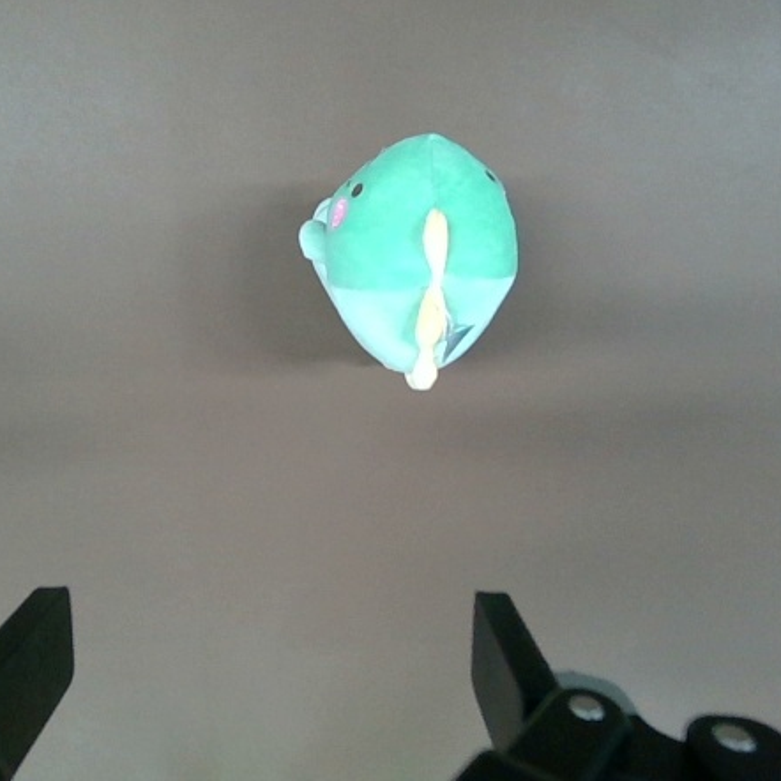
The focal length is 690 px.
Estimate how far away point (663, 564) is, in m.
0.57
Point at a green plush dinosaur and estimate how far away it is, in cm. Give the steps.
Pixel: (412, 242)
Opposite edges: (347, 324), (496, 175)
Span in pixels = sqrt((496 - 347)^2 + (324 - 175)^2) = 211 px
True span: about 10.9 cm
Depth = focal length * true span / span in pixels = 690 * 10.9 / 211 = 35.6 cm
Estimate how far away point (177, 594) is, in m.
0.58
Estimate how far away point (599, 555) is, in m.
0.57
